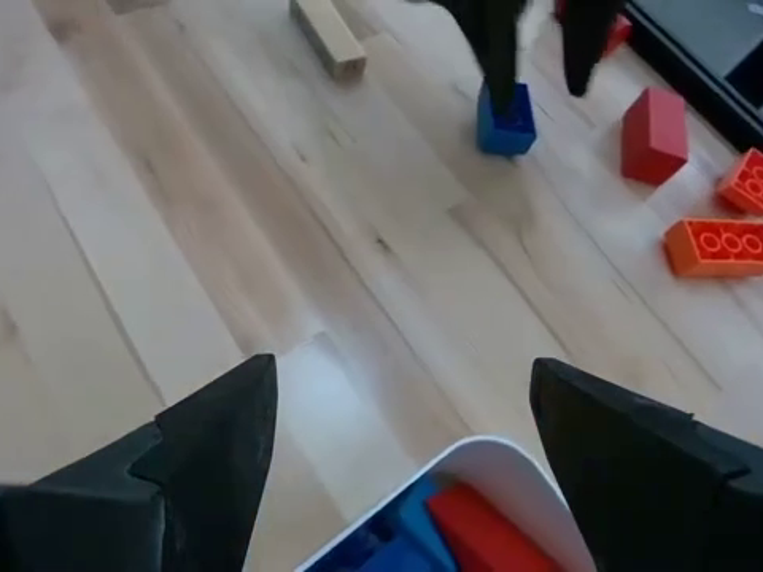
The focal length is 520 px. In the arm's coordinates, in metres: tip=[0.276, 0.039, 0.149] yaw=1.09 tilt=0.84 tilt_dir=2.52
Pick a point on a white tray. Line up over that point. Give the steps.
White tray: pixel (482, 461)
Spot straight below the gripper: (333, 475)
Error right in the picture ≈ 0.051 m
Error up in the picture ≈ -0.002 m
Picture right, in the arm's axes = (cos(yaw), sin(yaw)) = (cos(1.09), sin(1.09)) = (0.462, 0.887)
Picture up, in the arm's axes = (-sin(yaw), cos(yaw)) = (-0.887, 0.462)
Move = error right * picture right + error up * picture up = 0.051 * (0.462, 0.887) + (-0.002) * (-0.887, 0.462) = (0.025, 0.044) m
Goal = tip + move = (0.276, 0.039) + (0.025, 0.044) = (0.301, 0.083) m
Distance to move = sqrt(0.025^2 + 0.044^2) = 0.051 m
Already lined up (within 0.02 m)? 0.051 >= 0.02, so no
